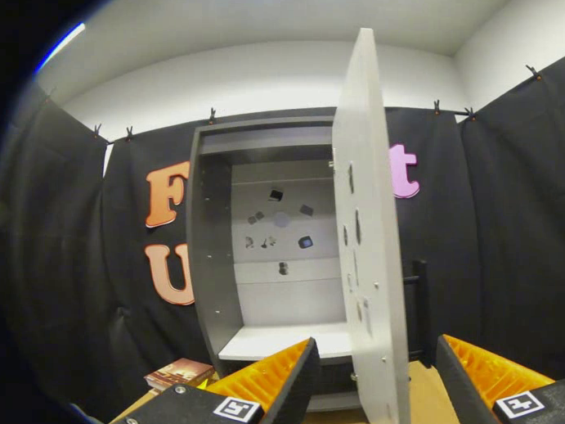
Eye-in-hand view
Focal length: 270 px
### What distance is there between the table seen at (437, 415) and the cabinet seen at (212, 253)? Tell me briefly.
Estimated: 31.0 inches.

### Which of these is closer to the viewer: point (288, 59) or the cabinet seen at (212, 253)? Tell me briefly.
The cabinet seen at (212, 253), by the look of it.

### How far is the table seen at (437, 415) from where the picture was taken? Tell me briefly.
About 16.7 inches from the camera.

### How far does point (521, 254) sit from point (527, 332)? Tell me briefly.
Roughly 14.4 inches.

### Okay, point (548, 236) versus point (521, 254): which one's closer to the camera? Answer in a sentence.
It's point (548, 236).

